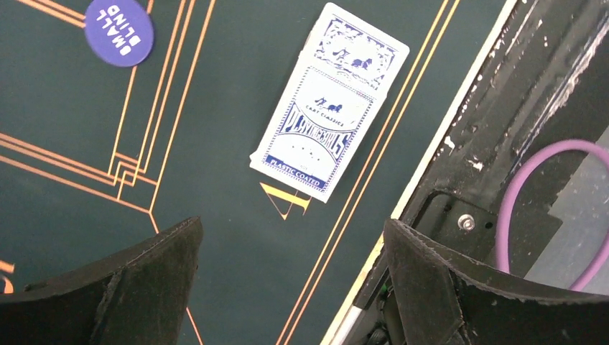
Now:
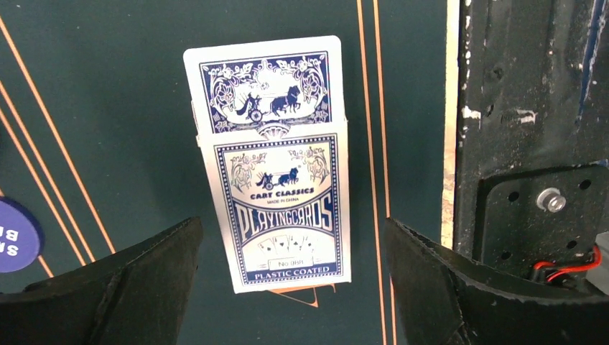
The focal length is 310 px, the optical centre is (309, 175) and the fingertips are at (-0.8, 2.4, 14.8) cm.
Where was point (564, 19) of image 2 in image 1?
[520, 119]
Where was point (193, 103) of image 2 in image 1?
[312, 31]
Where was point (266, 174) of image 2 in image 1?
[324, 98]
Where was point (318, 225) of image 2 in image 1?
[331, 150]
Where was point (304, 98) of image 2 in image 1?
[372, 69]
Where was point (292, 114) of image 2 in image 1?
[360, 73]
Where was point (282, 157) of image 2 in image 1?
[339, 93]
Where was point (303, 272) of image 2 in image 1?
[302, 177]
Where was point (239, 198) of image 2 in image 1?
[299, 103]
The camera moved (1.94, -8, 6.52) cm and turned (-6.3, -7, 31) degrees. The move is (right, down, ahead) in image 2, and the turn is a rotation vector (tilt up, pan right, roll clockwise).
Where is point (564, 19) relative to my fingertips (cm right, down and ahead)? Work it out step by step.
Match in image 1: (520, 119)
Lens distortion: small
With the camera's turn undone = (520, 119) rotated by (6.3, 7, -31) degrees = (511, -50)
Shift in y = -50 - 19 = -69 px
Pixels from centre = -50 - 175 = -225 px
Depth = (focal length * move down - pixels from centre * move ahead) / shift = (310 * (-8) - (-225) * 6.52) / (-69) = (-2480 - (-1467)) / (-69) = -1013 / (-69) = 14.7 cm
Right of the camera ≈ 12.3 cm
Down from the camera ≈ -7.6 cm
Offset = (right, down, depth) - fingertips = (12.3, -7.6, 14.7) - (-0.8, 2.4, 14.8) = (13.1, -10.0, -0.1) cm
Between the fingers? no
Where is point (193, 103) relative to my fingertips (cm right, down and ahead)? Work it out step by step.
Match in image 1: (312, 31)
Lens distortion: small
With the camera's turn undone = (312, 31) rotated by (6.3, 7, -31) degrees = (261, 0)
Shift in y = 0 - 103 = -103 px
Pixels from centre = 0 - 175 = -175 px
Depth = (focal length * move down - pixels from centre * move ahead) / shift = (310 * (-8) - (-175) * 6.52) / (-103) = (-2480 - (-1141)) / (-103) = -1339 / (-103) = 13.0 cm
Right of the camera = (x - centre x) * depth / focal length = (193 - 309) * 13.0 / 310 = -4.9 cm
Down from the camera = (y - centre y) * depth / focal length = (103 - 175) * 13.0 / 310 = -3.0 cm
Offset = (right, down, depth) - fingertips = (-4.9, -3.0, 13.0) - (-0.8, 2.4, 14.8) = (-4.1, -5.4, -1.8) cm
Between the fingers? no
